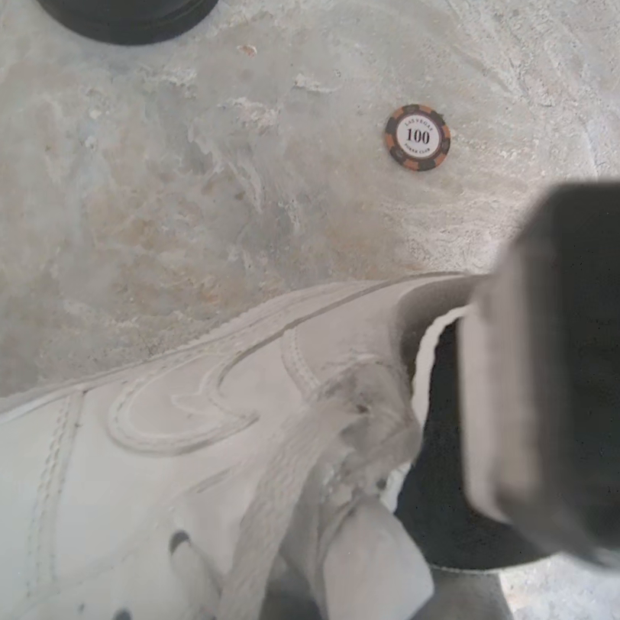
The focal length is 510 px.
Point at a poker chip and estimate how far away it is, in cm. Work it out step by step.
Position in the image: (416, 134)
Opposite edges: (387, 122), (448, 152)
Span in the image = √((448 − 387)² + (152 − 122)²) = 68 px
Real span ≈ 4.0 cm
Distance = focal length × real span / span in the image = 510 × 4.0 / 68 = 30.0 cm
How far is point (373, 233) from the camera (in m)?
0.287
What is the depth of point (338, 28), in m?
0.313
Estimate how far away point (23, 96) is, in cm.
26.9
